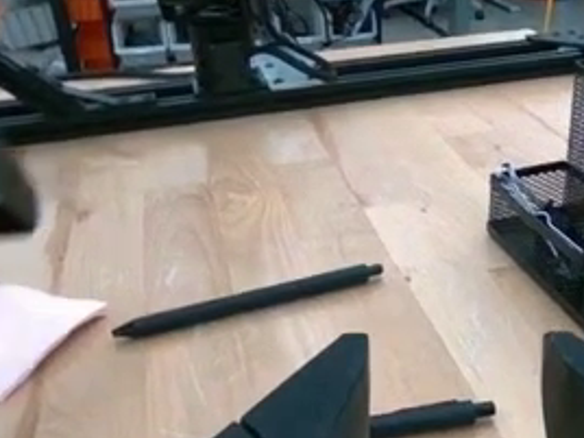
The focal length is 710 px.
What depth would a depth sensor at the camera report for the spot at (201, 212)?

Approximately 48.4 cm.

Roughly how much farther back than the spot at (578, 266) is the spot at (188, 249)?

Approximately 10.8 cm.

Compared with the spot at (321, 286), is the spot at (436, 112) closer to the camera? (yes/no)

No.

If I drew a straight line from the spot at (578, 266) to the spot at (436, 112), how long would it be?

Approximately 30.7 cm.

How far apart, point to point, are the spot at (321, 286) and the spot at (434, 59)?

Approximately 39.9 cm.

